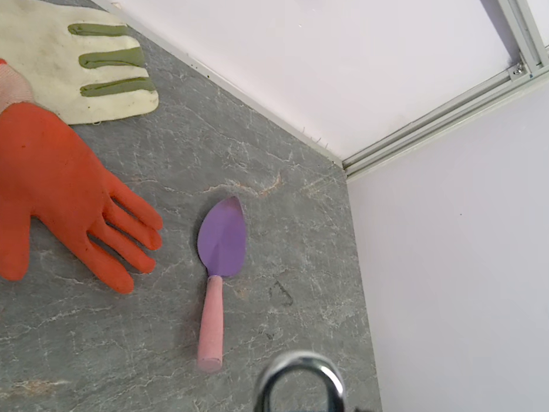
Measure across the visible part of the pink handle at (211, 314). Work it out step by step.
Real size ≈ 10.2 cm
Edges: (209, 372), (214, 276)
Size in the image = sqrt((214 - 209)^2 + (372 - 276)^2) = 96 px
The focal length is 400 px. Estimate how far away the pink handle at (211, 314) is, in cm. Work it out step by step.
Distance = focal length * real size / size in the image = 400 * 10.2 / 96 = 42.5 cm
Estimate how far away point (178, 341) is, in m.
0.414
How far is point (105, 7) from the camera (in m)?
0.491
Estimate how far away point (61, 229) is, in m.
0.349
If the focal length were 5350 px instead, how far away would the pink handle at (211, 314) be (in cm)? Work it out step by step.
Distance = focal length * real size / size in the image = 5350 * 10.2 / 96 = 568.4 cm
